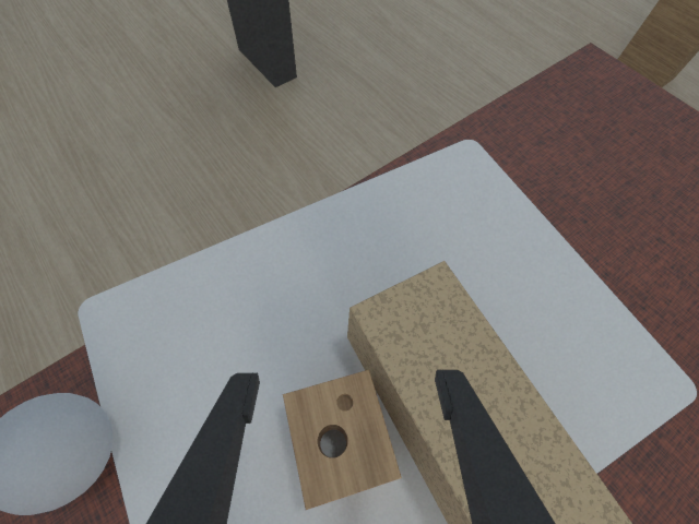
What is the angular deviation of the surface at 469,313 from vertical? 90°.
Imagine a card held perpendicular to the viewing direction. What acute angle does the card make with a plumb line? 63°.
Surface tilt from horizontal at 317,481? 0°.
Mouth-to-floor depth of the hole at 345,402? 6 millimeters.
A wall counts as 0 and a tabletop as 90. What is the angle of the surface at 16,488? 53°.
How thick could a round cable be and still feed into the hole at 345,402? 10 millimeters.
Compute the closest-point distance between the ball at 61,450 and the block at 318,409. 109 millimeters.
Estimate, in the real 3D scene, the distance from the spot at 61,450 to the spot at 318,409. 140 millimeters.
